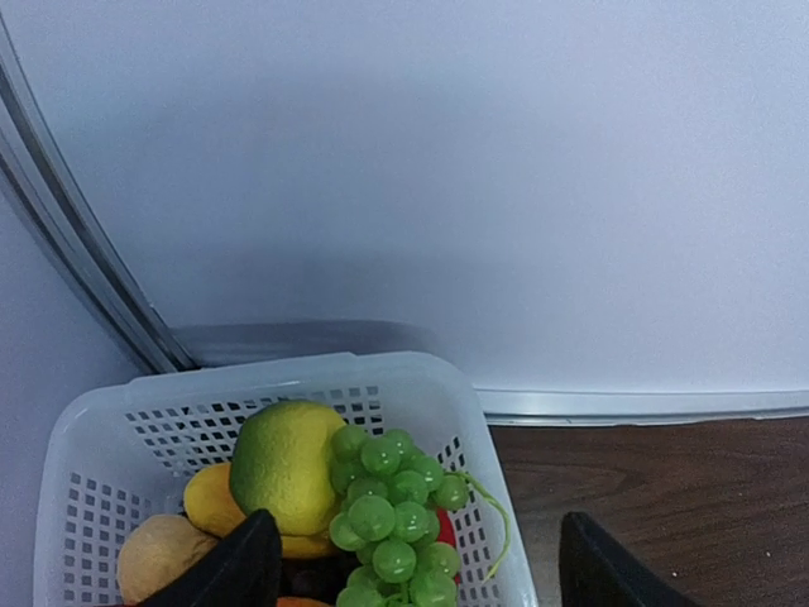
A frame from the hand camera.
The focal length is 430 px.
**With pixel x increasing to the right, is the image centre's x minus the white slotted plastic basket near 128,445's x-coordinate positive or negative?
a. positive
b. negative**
a

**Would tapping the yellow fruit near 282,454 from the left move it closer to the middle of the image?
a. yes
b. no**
a

